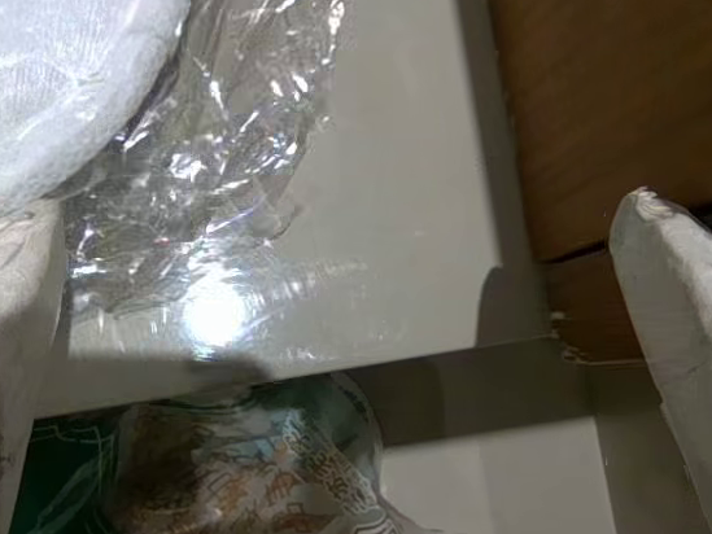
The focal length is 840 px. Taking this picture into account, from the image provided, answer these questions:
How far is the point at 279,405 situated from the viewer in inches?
13.13

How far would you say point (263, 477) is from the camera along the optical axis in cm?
32.6

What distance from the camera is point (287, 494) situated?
13.11 inches

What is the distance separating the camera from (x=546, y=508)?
0.385 m

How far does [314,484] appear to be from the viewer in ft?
1.124

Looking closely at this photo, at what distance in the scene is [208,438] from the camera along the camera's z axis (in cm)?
32.1

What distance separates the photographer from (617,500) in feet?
1.104

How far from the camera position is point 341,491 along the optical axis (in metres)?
0.357

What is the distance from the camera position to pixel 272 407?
0.332 meters
